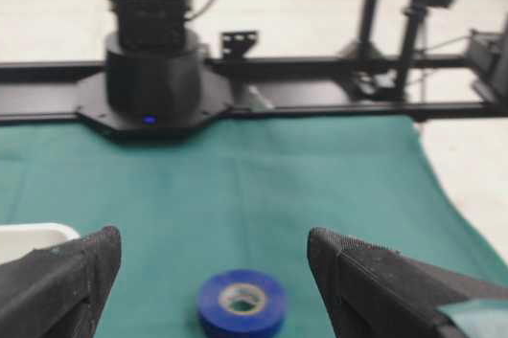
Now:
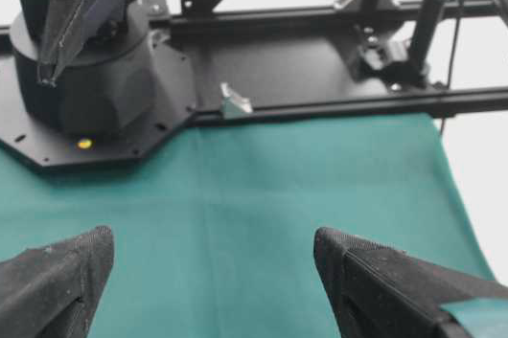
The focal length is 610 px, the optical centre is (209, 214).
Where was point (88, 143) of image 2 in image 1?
[152, 119]
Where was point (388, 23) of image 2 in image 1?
[377, 69]
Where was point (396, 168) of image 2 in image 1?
[382, 145]
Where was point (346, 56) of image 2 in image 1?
[346, 87]
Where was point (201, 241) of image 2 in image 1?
[234, 179]
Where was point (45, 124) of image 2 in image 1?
[120, 108]
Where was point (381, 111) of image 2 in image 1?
[372, 114]
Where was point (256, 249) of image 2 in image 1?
[275, 184]
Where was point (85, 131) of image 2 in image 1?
[150, 113]
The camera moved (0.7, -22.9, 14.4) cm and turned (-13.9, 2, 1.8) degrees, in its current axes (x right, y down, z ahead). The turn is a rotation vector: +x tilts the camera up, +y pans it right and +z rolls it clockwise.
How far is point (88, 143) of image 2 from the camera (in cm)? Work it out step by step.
In image 1: (152, 119)
Lens distortion: small
Corrected for the turn = (152, 119) rotated by (13.9, -2, -1.8) degrees = (120, -40)
Parallax in y = -40 − 143 = -183 px
Pixels from centre = -40 − 214 = -254 px
Depth = (focal length × move down − pixels from centre × move ahead) / parallax = (610 × (-22.9) − (-254) × 14.4) / (-183) = (-13969 − (-3657.6)) / (-183) = -10311.4 / (-183) = 56.3 cm
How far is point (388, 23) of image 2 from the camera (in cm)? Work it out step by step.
In image 1: (377, 69)
Lens distortion: small
Corrected for the turn = (377, 69) rotated by (13.9, -2, -1.8) degrees = (362, -104)
Parallax in y = -104 − 23 = -127 px
Pixels from centre = -104 − 214 = -318 px
Depth = (focal length × move down − pixels from centre × move ahead) / parallax = (610 × (-22.9) − (-318) × 14.4) / (-127) = (-13969 − (-4579.2)) / (-127) = -9389.8 / (-127) = 73.9 cm
